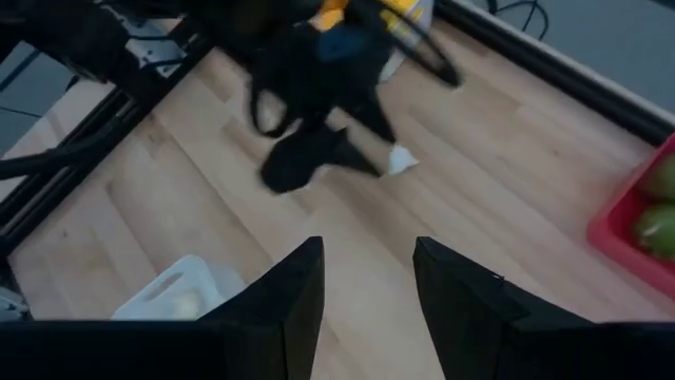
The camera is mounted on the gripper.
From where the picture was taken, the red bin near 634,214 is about 0.33 meters away.
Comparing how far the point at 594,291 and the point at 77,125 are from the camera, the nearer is the point at 594,291.
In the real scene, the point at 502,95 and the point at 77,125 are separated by 0.67 meters, point to point.
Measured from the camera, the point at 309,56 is 0.26 meters away.
